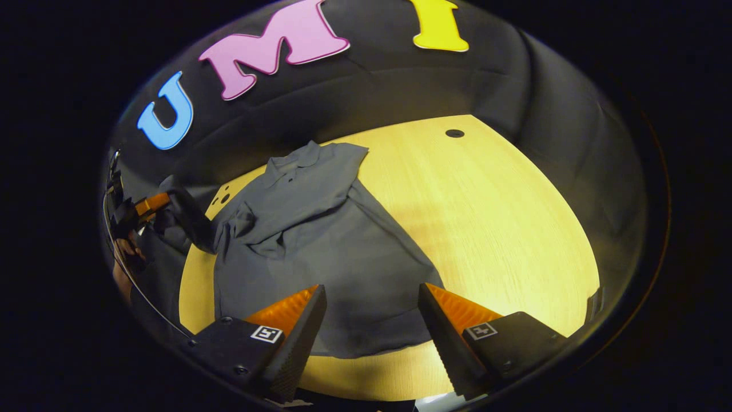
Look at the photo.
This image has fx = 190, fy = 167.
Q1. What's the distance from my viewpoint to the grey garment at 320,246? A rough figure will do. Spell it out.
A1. thirty-one centimetres

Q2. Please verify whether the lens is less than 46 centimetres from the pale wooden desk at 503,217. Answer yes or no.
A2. yes

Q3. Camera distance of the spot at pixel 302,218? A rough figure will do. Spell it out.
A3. thirty-five centimetres

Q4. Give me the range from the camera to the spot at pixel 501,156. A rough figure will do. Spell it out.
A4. thirty-four centimetres

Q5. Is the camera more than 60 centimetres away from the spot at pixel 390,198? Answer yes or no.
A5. no

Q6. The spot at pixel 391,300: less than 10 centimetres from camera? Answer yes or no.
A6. no

